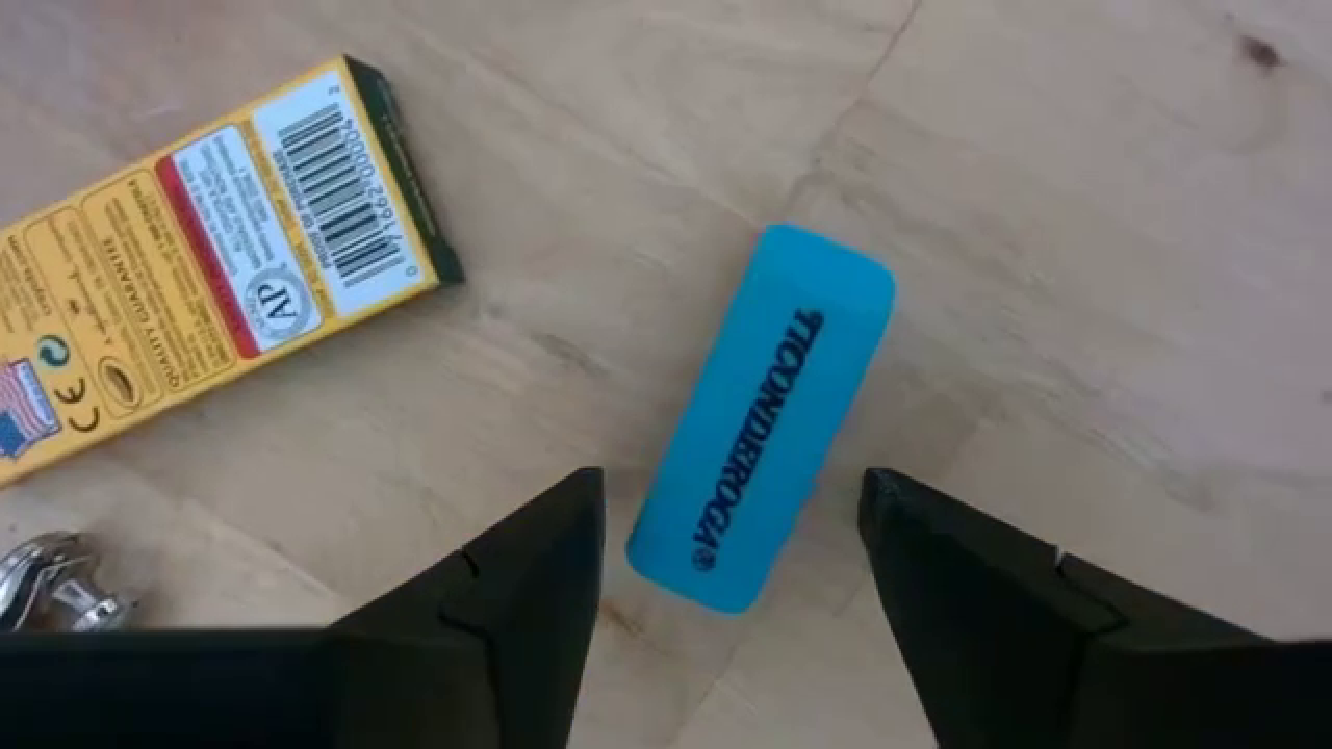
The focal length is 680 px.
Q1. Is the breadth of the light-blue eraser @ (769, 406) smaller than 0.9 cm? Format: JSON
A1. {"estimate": false}

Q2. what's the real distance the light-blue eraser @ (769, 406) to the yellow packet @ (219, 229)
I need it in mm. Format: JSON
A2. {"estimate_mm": 89}

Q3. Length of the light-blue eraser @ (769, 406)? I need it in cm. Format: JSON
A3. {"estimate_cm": 5.7}

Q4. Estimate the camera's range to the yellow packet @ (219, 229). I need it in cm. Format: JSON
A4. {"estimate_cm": 10.3}

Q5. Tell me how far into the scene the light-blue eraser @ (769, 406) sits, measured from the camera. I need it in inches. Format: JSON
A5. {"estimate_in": 3.8}

